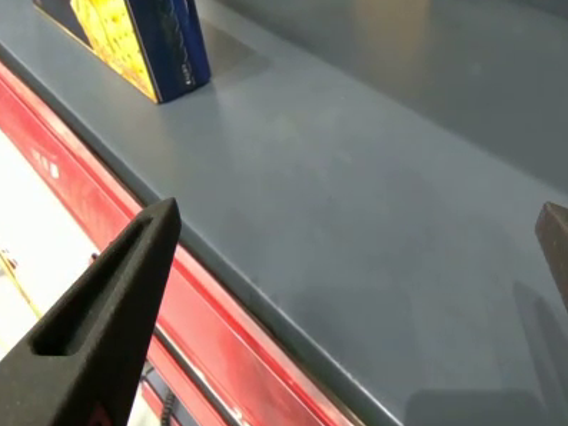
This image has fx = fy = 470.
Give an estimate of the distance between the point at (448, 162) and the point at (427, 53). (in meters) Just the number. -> 0.096
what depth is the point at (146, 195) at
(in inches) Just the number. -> 8.1
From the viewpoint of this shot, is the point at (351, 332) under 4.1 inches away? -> No.
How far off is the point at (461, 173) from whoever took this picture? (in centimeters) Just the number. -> 20.0
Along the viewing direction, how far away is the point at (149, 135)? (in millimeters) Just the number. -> 232
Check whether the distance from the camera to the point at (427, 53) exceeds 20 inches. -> No.
